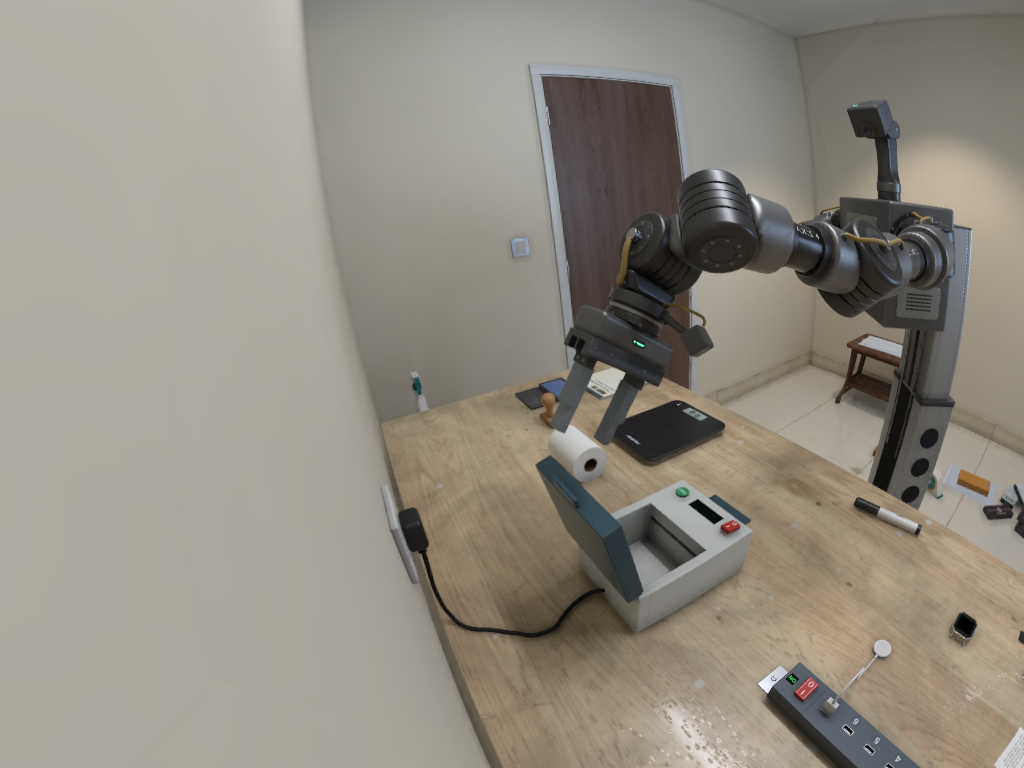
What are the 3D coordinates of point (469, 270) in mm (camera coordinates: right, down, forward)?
(-183, -489, 1840)

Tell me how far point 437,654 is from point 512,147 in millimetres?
1876

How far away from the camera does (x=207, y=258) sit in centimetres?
7.0

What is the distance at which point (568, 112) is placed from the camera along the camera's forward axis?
1.76 meters

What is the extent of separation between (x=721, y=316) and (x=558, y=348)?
116.5 cm

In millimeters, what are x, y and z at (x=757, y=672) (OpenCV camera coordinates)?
(284, 333, 374)

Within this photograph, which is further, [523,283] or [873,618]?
[523,283]

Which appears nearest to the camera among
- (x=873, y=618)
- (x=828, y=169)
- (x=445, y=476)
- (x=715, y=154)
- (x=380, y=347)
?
(x=873, y=618)

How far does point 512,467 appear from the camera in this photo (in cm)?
87.0

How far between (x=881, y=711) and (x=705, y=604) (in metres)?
0.28

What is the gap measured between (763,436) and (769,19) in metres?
3.00

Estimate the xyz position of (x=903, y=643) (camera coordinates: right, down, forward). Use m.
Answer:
(0.490, 0.325, 0.321)

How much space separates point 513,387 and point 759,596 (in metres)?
0.88

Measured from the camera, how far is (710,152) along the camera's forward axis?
210.3cm

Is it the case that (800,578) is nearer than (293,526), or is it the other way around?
(293,526)

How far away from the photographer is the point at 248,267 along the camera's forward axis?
10.4cm

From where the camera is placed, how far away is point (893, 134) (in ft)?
1.97

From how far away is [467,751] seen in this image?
23.1cm

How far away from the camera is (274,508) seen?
0.08 metres

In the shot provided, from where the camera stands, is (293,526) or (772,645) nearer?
(293,526)

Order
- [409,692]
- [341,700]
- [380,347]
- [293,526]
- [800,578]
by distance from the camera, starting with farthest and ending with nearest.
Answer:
[380,347] > [800,578] > [409,692] > [293,526] > [341,700]

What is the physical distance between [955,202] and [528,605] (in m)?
3.19

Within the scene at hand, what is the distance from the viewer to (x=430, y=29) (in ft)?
4.63
